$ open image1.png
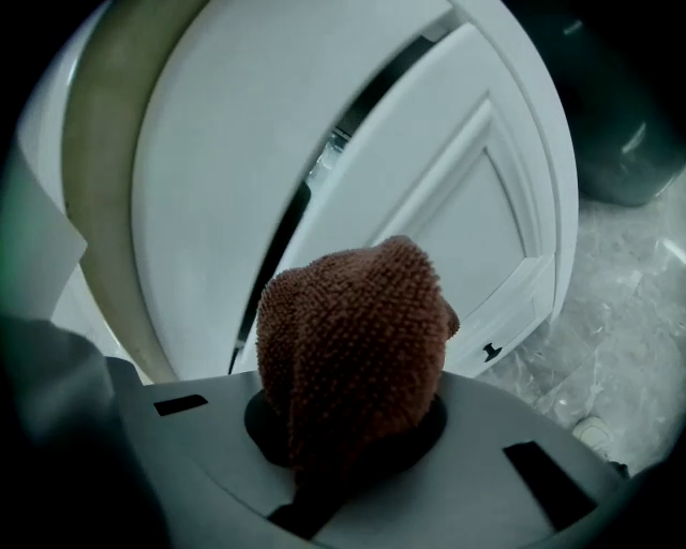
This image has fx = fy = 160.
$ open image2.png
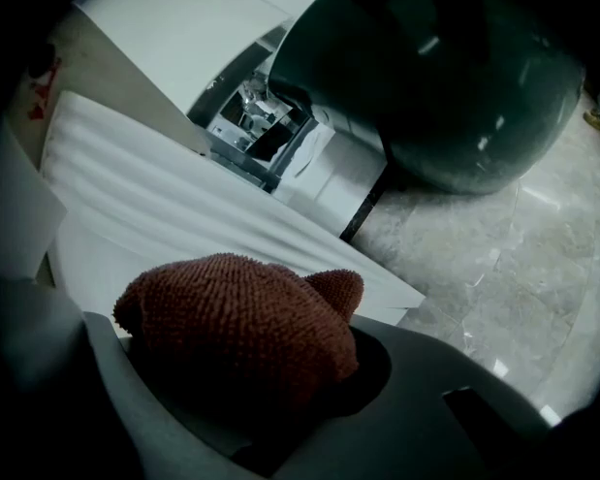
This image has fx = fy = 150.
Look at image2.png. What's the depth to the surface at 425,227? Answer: 50.0 centimeters.
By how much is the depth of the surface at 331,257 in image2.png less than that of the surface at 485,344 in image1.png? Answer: 10.4 centimeters.
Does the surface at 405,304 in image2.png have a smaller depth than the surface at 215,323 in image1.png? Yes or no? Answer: No.
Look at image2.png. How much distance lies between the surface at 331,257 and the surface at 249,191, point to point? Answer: 6.4 centimeters.
